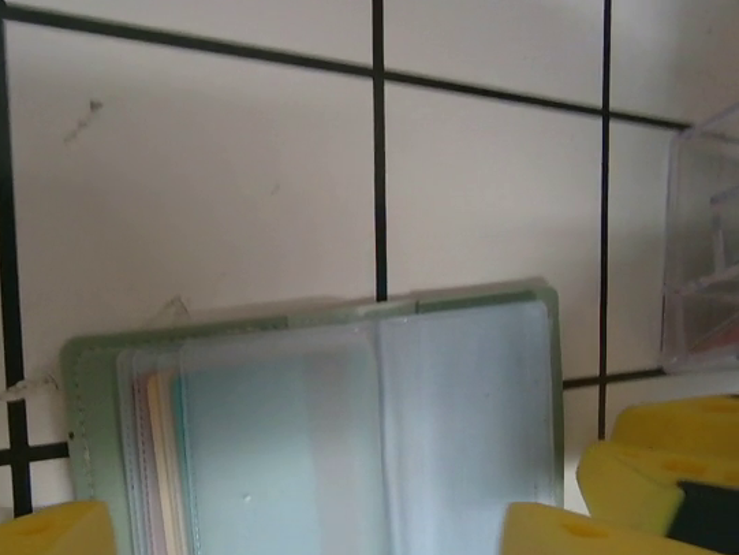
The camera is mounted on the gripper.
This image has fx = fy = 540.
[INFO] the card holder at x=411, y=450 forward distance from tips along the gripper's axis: 64 mm
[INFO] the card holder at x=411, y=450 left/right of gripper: Right
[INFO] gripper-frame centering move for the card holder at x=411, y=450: 33 mm right and 35 mm down
